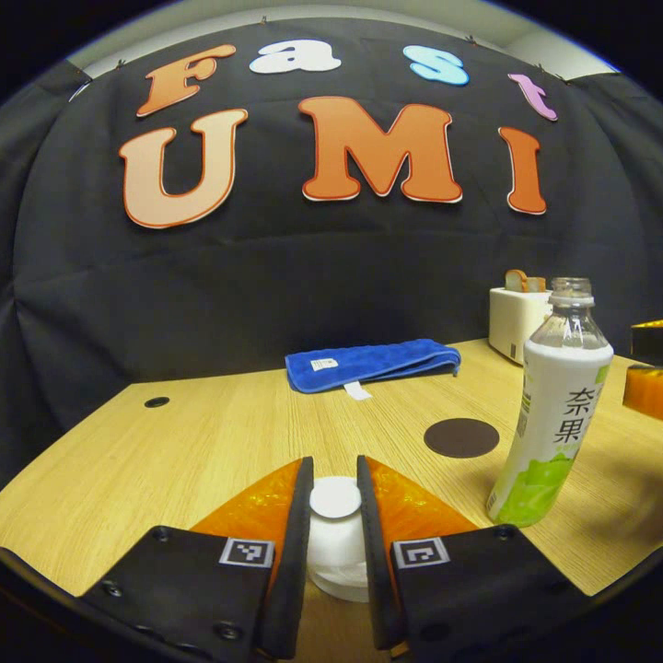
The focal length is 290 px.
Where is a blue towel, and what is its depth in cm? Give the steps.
Location: (319, 369)
Opposite edges: (287, 375), (459, 354)
Apparent size = √((459 - 287)² + (375 - 354)²) = 173 px
Actual size ≈ 35.2 cm
Depth = focal length · actual size / apparent size = 290 · 35.2 / 173 = 59.0 cm
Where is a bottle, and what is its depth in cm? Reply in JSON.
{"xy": [533, 461], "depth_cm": 14.2}
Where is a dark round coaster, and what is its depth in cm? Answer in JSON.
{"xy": [459, 438], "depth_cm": 32.8}
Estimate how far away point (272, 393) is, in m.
0.55
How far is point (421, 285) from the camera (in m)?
0.62
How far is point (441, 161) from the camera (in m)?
0.51
